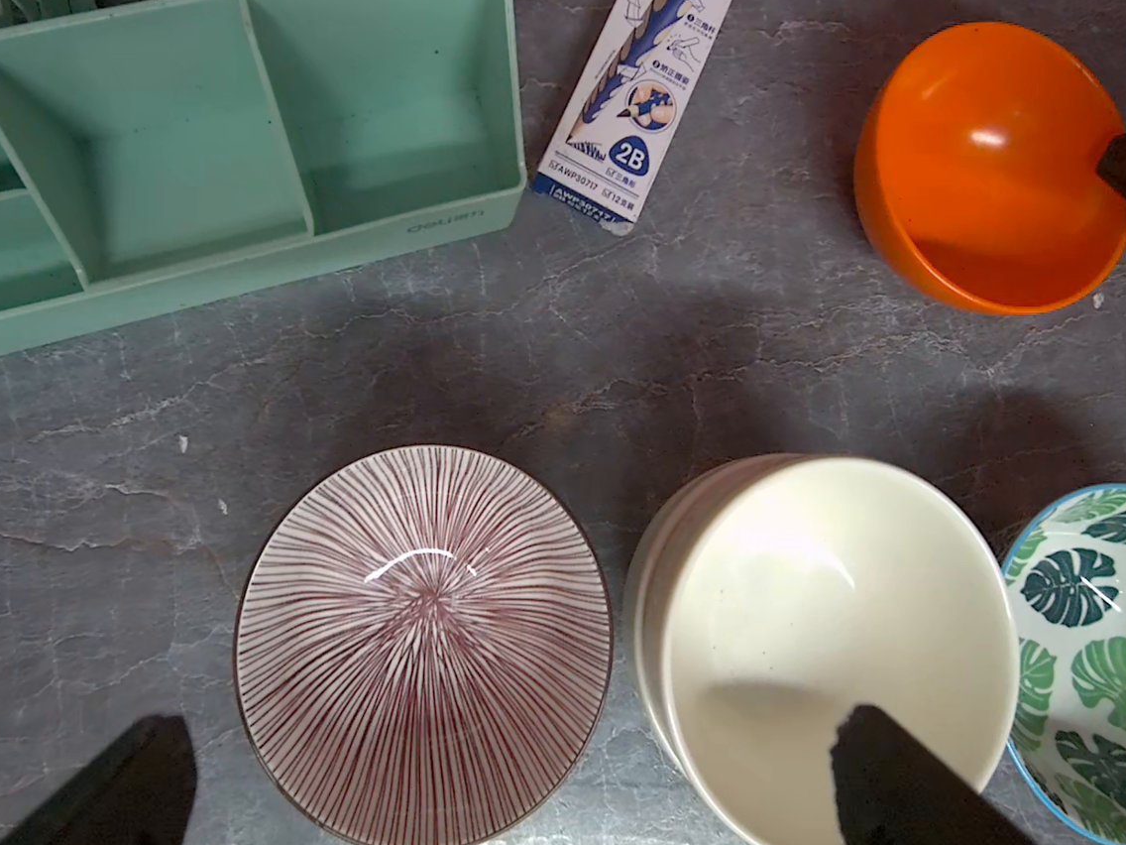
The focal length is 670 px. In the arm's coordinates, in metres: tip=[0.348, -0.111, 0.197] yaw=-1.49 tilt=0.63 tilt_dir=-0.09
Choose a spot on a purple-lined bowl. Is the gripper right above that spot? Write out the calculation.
Purple-lined bowl: at (425, 650)
Going straight down, the gripper lands at: (461, 576)
Error right in the picture ≈ -0.013 m
Error up in the picture ≈ -0.024 m
Picture right, in the arm's axes = (cos(yaw), sin(yaw)) = (cos(-1.49), sin(-1.49)) = (0.081, -0.997)
Picture up, in the arm's axes = (-sin(yaw), cos(yaw)) = (0.997, 0.081)
Move = error right · picture right + error up · picture up = -0.013 · (0.081, -0.997) + (-0.024) · (0.997, 0.081) = (-0.025, 0.011) m
Goal = tip + move = (0.348, -0.111) + (-0.025, 0.011) = (0.323, -0.100) m
Length of the move = √((-0.025)² + 0.011²) = 0.027 m
Lined up (within 0.02 m)? 0.027 ≥ 0.02, so no
